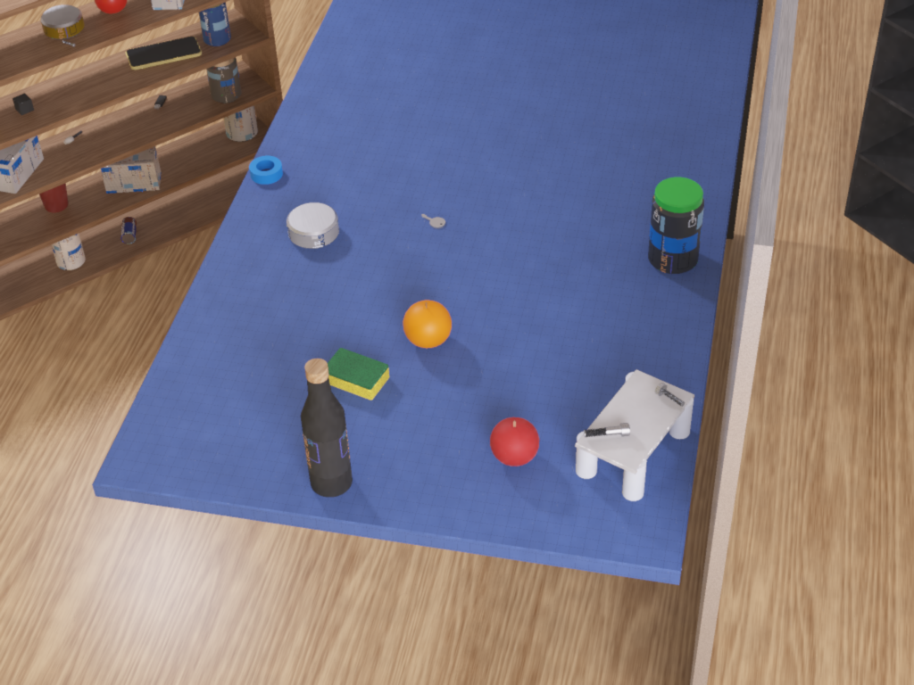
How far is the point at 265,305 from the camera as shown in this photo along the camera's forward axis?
2443mm

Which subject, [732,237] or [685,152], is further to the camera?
[732,237]

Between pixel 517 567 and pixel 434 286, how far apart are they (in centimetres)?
68.2

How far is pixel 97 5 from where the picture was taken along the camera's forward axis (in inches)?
126.36

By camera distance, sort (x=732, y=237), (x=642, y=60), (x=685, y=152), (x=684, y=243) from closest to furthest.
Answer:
(x=684, y=243) → (x=685, y=152) → (x=642, y=60) → (x=732, y=237)

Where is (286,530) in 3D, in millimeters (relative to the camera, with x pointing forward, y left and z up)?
(2967, 328, -363)

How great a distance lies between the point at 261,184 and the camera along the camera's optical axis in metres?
2.665

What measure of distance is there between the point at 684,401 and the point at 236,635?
1.054 metres

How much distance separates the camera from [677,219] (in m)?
2.381

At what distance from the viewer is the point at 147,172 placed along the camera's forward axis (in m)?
3.448

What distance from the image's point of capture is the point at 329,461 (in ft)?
6.897

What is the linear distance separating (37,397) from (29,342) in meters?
0.176

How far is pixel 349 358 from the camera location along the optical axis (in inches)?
91.03

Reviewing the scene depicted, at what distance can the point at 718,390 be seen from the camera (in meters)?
3.200

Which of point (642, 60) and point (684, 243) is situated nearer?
point (684, 243)

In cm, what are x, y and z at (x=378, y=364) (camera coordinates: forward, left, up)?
(230.1, 11.8, -3.3)

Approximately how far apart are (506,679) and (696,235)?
0.868 meters
